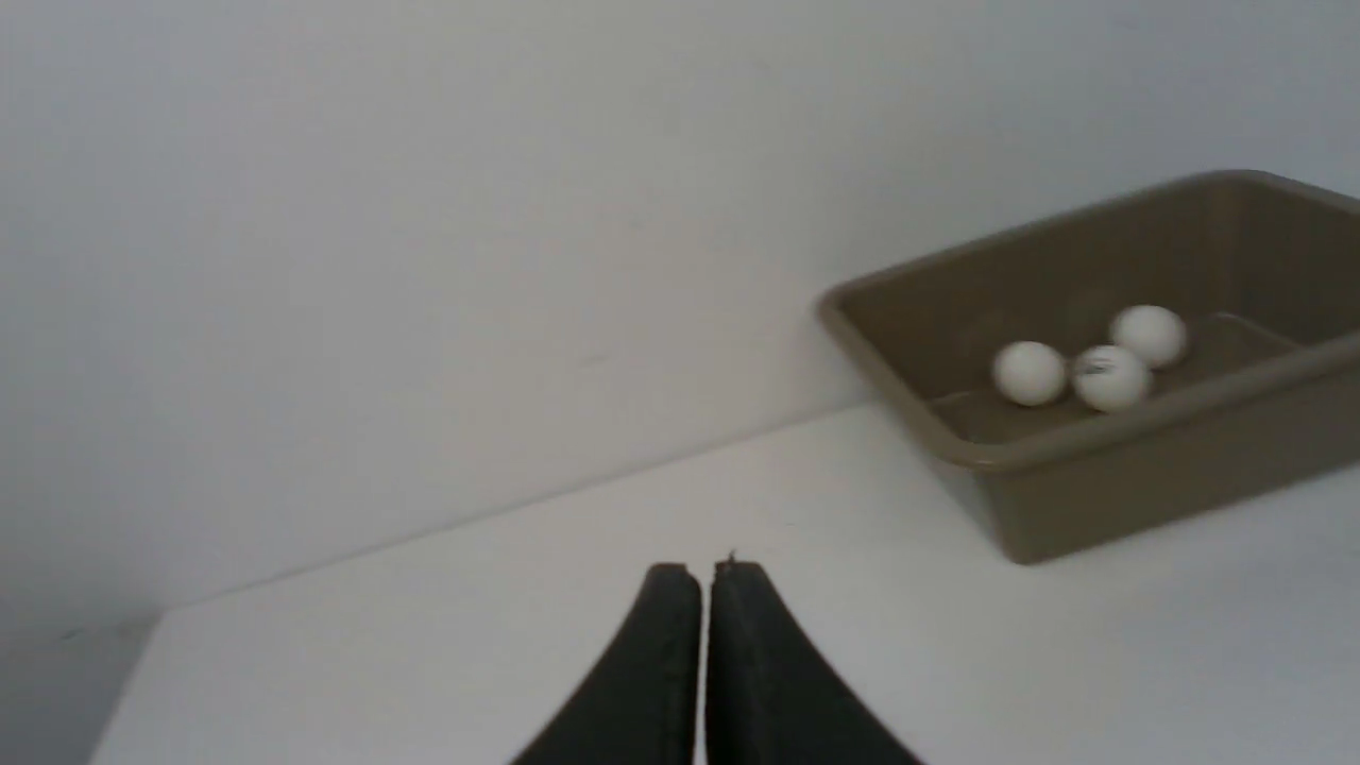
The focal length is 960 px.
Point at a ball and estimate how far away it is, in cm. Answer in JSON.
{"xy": [1026, 370], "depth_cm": 58.4}
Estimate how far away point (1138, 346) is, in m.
0.59
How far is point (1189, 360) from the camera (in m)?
0.61
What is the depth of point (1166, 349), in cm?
58.8
